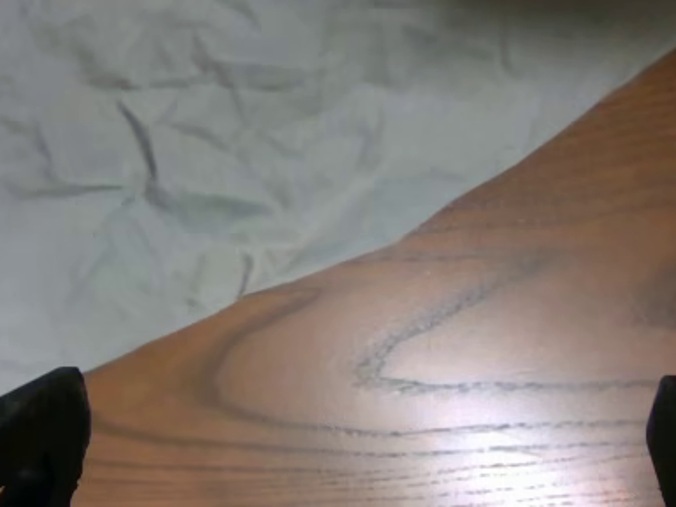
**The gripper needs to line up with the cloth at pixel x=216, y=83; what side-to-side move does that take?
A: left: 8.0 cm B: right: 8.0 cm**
A

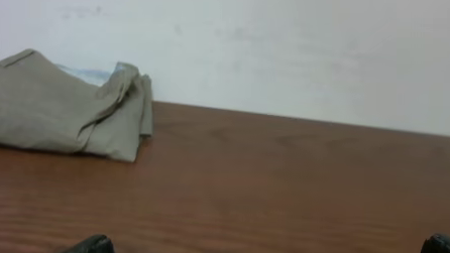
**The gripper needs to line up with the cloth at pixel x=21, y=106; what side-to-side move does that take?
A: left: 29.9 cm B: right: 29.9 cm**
A

